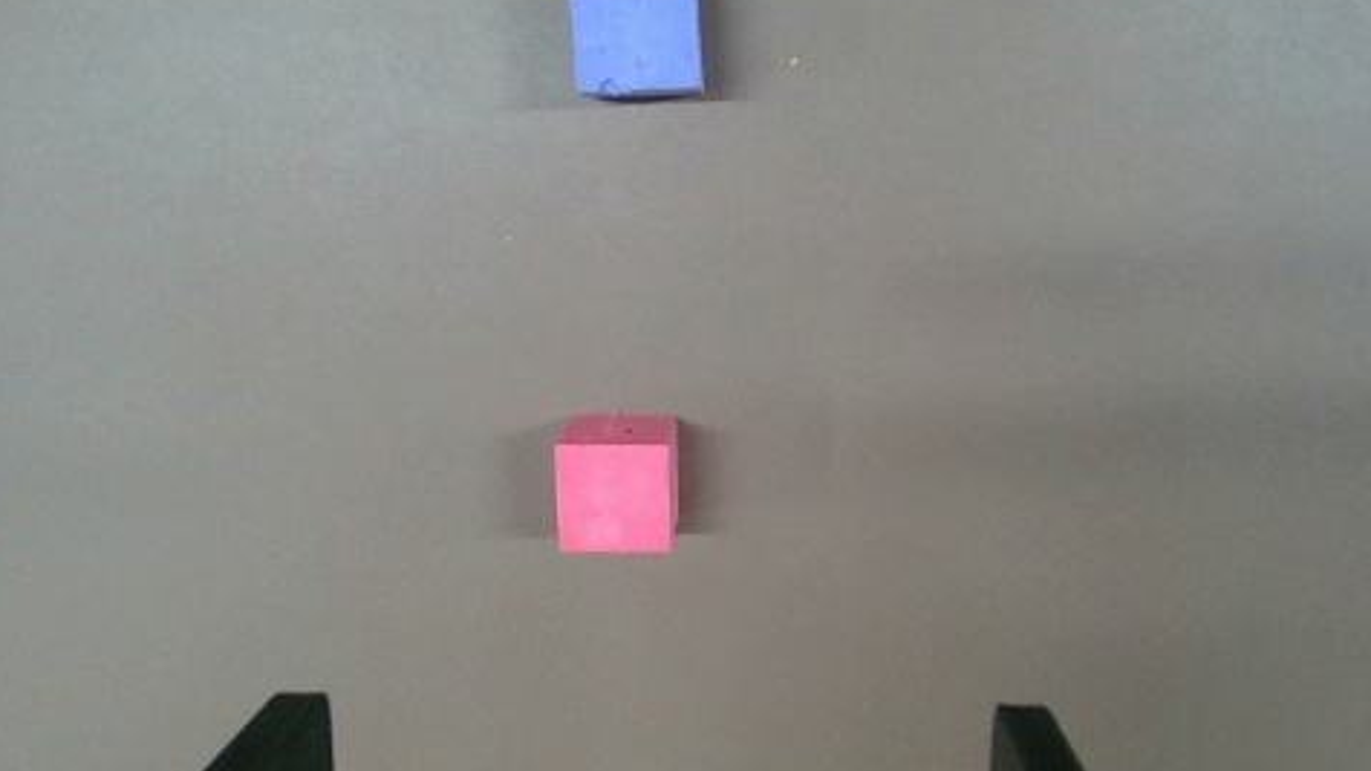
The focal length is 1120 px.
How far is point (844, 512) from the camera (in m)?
0.65
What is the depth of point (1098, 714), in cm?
66.8
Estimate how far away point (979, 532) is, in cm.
64.9
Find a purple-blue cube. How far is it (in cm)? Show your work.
Position in the image: (630, 12)
Endpoints: (572, 35), (698, 27)
Span in pixels = √((698 - 572)² + (35 - 27)²) = 126 px
Physical span ≈ 6.2 cm
Distance = focal length · physical span / span in pixels = 1120 · 6.2 / 126 = 55.1 cm
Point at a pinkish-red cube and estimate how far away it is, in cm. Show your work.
Position in the image: (619, 460)
Endpoints: (616, 417), (616, 550)
Span in pixels = 550 - 417 = 133 px
Physical span ≈ 7.2 cm
Distance = focal length · physical span / span in pixels = 1120 · 7.2 / 133 = 60.6 cm
